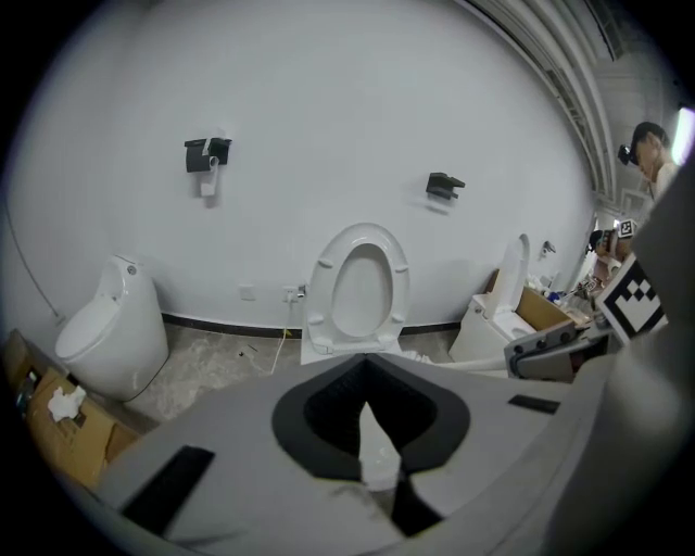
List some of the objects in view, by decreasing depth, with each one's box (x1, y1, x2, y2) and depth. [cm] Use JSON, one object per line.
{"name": "white wall outlet", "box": [282, 286, 299, 303], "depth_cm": 84.5}
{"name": "white wall outlet", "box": [239, 285, 256, 301], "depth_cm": 80.4}
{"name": "white toilet", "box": [450, 235, 535, 362], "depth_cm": 77.5}
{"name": "black toilet paper holder", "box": [426, 173, 466, 200], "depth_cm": 70.0}
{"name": "white toilet", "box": [301, 223, 409, 492], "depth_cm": 57.2}

